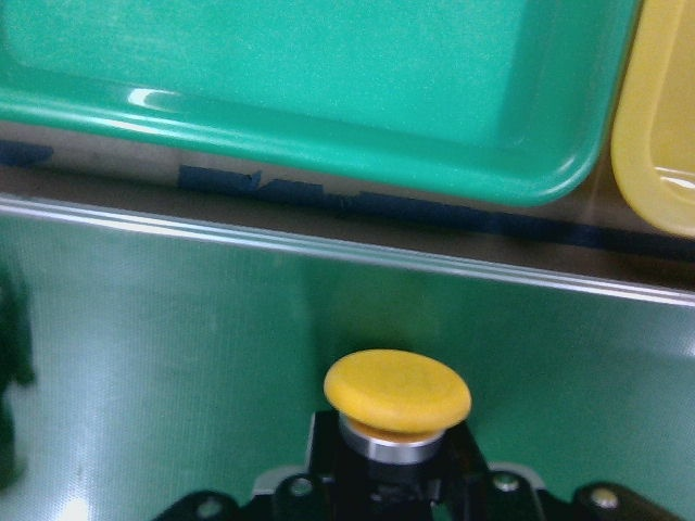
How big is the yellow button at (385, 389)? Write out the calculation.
Real size ≈ 4.0 cm
Edges: (326, 377), (470, 406)
Size in pixels = √((470 − 326)² + (406 − 377)²) = 147 px
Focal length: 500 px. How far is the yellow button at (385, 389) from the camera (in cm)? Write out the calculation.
Depth = focal length × real size / size in pixels = 500 × 4.0 / 147 = 13.6 cm
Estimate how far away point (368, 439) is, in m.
0.13
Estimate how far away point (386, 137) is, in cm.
19.9
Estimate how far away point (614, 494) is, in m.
0.10
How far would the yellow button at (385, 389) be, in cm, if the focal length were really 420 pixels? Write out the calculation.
Depth = focal length × real size / size in pixels = 420 × 4.0 / 147 = 11.4 cm
